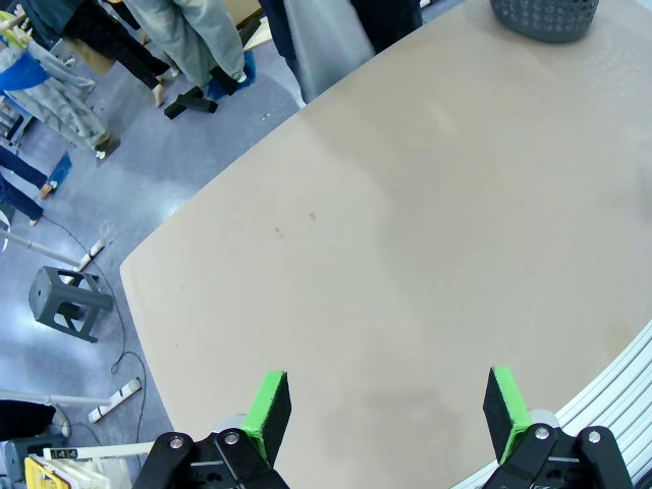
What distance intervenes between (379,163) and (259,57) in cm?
192.8

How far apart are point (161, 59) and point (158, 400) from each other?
7.473ft

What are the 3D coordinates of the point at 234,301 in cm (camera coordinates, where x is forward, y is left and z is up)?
(53.6, 13.4, -7.7)

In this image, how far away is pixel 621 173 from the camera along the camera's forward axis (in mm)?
380

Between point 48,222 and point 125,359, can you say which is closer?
point 125,359

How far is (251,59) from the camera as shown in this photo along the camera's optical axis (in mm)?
2056

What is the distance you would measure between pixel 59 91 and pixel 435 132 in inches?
99.76

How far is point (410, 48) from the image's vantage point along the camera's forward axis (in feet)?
1.840

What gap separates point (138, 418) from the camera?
161.4cm

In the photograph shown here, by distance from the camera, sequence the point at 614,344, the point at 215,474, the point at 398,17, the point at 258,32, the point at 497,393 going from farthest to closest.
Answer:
the point at 258,32, the point at 398,17, the point at 614,344, the point at 497,393, the point at 215,474

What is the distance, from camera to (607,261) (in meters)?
0.364

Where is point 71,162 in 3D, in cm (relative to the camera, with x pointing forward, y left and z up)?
(258.6, 217.5, 74.5)

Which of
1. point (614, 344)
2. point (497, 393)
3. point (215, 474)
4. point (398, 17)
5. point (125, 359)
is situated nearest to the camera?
point (215, 474)

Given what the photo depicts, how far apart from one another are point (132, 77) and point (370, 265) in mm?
3099

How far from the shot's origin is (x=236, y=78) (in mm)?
1984

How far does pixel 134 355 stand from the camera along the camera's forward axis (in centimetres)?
173.1

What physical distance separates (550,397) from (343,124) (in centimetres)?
48.5

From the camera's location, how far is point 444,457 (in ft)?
1.223

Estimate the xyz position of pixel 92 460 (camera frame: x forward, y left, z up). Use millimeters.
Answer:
(1146, 981, -894)

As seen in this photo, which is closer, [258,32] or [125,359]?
[125,359]

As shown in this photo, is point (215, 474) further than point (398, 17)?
No

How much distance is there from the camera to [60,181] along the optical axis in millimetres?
2577

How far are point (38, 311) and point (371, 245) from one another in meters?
1.912
